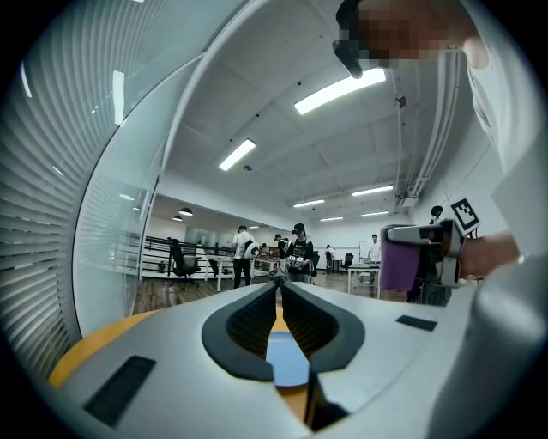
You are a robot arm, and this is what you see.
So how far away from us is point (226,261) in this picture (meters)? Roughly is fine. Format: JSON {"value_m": 2.9}
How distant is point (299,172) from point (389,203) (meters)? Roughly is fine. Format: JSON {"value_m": 4.7}
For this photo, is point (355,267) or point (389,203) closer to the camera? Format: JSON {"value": "point (355,267)"}
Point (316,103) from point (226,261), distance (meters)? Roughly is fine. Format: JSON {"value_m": 3.4}
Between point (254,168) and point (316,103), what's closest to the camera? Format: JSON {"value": "point (316,103)"}
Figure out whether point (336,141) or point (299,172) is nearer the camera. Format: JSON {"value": "point (336,141)"}
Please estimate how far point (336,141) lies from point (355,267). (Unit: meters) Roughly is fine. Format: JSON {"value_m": 3.2}
